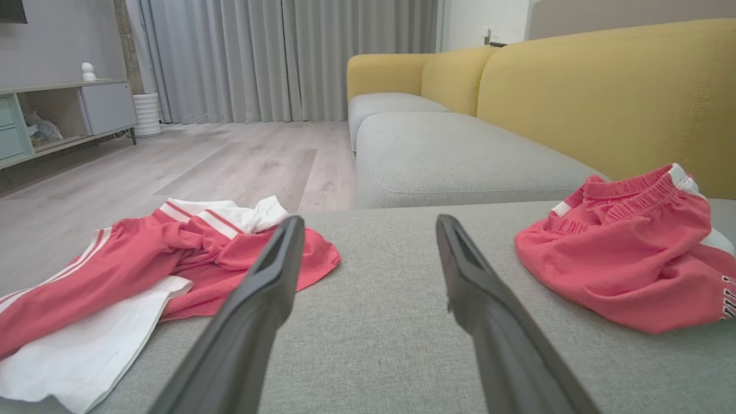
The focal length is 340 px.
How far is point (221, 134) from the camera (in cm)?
300.3
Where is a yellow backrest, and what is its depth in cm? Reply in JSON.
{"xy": [644, 97], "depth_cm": 72.7}
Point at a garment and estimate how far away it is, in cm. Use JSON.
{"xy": [626, 250], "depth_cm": 27.3}
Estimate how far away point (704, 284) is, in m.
0.238
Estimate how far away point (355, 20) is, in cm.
341.9
